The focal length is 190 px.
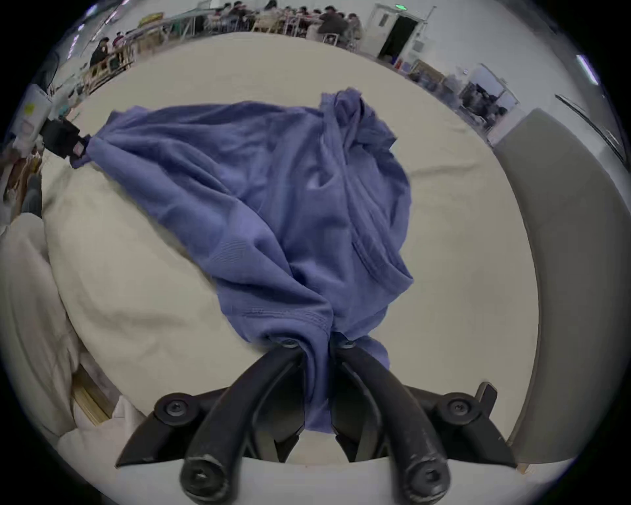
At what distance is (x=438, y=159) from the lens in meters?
0.282

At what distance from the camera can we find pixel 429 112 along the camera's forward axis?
0.421m

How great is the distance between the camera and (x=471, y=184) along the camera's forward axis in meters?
0.297

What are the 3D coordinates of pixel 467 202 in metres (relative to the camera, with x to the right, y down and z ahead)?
(0.276, -0.091, 0.258)

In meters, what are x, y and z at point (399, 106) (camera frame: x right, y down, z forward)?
(0.215, -0.372, 0.349)

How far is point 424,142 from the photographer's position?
29.4cm

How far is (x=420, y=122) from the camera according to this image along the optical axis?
34.2 centimetres

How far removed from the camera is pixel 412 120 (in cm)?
33.1

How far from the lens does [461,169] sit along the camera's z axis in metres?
0.306

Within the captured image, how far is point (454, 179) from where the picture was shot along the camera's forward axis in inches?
10.75

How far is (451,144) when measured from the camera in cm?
35.4
